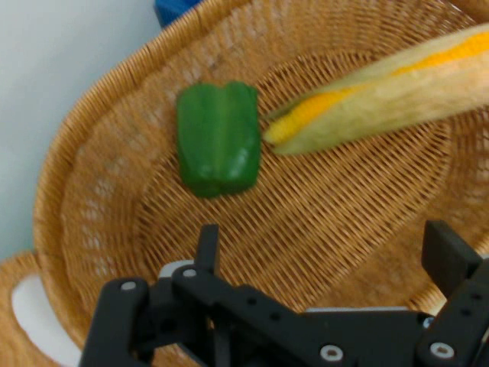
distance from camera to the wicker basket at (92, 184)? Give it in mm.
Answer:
It's roughly 345 millimeters from the lens.
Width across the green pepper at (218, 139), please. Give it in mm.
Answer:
Somewhere near 58 millimeters.
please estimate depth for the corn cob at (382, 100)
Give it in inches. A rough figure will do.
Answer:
It's roughly 12 inches from the lens.
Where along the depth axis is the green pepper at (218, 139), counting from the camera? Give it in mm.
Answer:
The green pepper at (218, 139) sits about 314 millimeters away.
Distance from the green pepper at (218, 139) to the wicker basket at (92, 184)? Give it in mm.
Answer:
Just about 105 millimeters.
